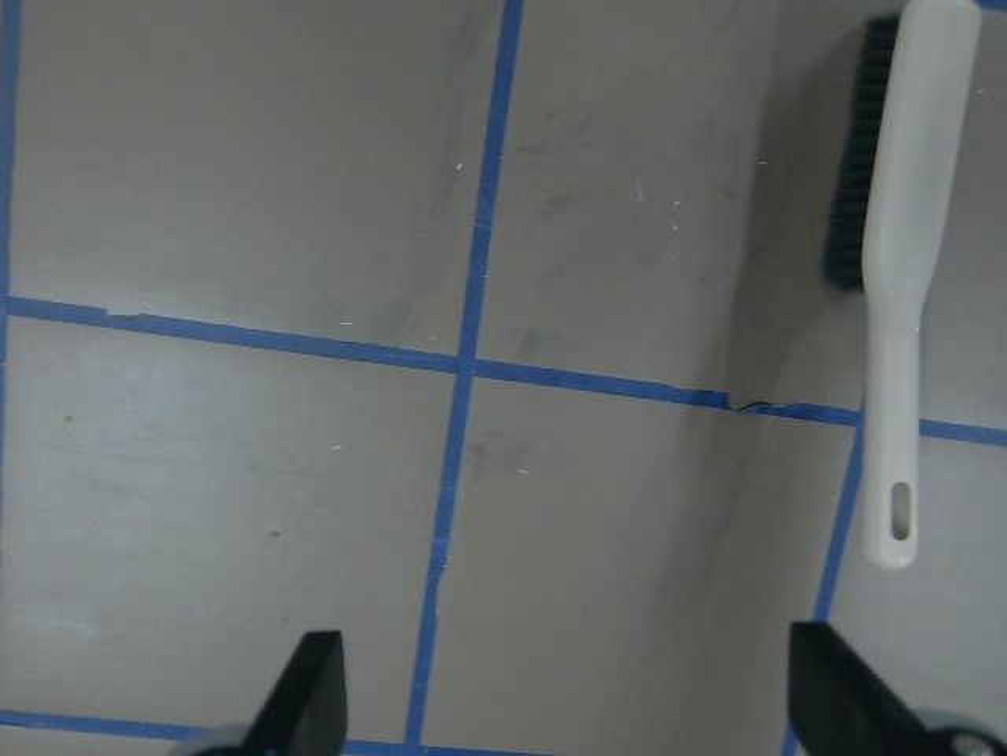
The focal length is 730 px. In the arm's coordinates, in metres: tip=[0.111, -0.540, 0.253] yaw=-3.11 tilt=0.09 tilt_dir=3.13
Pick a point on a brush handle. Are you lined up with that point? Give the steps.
Brush handle: pixel (938, 30)
Where the gripper would land: (492, 435)
Offset right in the image ≈ 0.210 m
Offset up in the image ≈ 0.197 m
Image right, in the arm's axes = (cos(yaw), sin(yaw)) = (cos(-3.11), sin(-3.11)) = (-1.000, -0.032)
Image up, in the arm's axes = (-sin(yaw), cos(yaw)) = (0.032, -1.000)
Move = offset right * image right + offset up * image up = 0.210 * (-1.000, -0.032) + 0.197 * (0.032, -1.000) = (-0.204, -0.204) m
New position = tip + move = (0.111, -0.540) + (-0.204, -0.204) = (-0.093, -0.744) m
Distance to move = sqrt((-0.204)^2 + (-0.204)^2) = 0.288 m
Lined up (within 0.02 m)? 0.288 >= 0.02, so no
